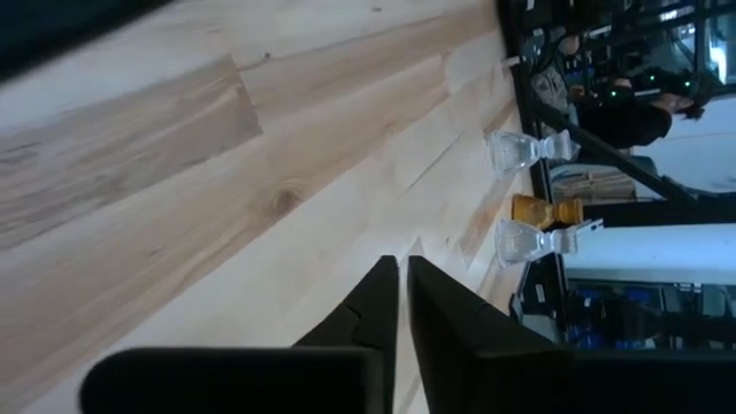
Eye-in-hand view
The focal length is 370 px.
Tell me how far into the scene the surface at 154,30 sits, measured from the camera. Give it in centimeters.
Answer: 15.4 centimeters
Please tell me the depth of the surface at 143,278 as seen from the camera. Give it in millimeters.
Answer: 143 millimeters
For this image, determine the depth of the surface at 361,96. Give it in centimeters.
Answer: 27.4 centimeters
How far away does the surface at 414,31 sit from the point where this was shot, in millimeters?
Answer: 351 millimeters
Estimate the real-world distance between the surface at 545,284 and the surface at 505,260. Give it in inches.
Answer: 13.9 inches
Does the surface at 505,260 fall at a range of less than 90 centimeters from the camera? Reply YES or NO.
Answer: YES
